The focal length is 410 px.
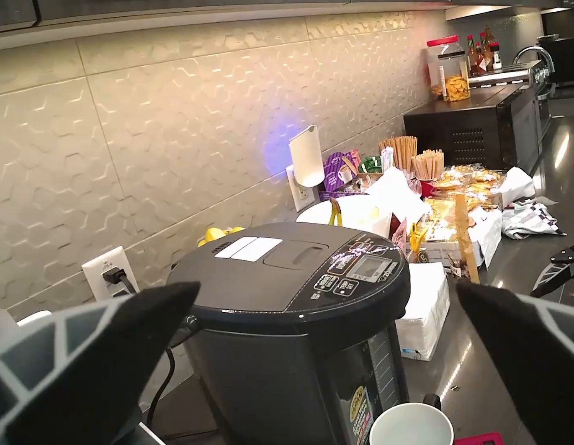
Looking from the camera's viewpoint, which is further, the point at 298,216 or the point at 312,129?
the point at 298,216

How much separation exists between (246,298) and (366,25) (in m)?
1.127

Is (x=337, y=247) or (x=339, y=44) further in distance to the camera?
(x=339, y=44)

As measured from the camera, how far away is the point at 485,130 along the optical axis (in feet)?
3.850

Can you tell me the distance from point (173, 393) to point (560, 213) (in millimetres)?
1075

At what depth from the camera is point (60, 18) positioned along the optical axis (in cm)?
30.8

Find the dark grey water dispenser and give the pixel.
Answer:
(293, 349)

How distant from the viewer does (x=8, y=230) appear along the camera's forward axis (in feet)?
1.959

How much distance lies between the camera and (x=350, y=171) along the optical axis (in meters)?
1.167

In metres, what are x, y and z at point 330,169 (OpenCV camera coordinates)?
(0.117, -0.141, 1.106)

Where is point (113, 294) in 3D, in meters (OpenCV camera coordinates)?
(-0.301, 0.127, 0.717)

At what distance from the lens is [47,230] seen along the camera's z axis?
639mm

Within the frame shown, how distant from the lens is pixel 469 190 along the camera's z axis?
3.607 feet

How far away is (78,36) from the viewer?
0.618 meters

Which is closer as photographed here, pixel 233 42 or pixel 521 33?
pixel 233 42

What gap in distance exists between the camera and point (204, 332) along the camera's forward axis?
0.414 metres

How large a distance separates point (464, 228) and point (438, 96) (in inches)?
36.60

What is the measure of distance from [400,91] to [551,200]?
0.634 metres
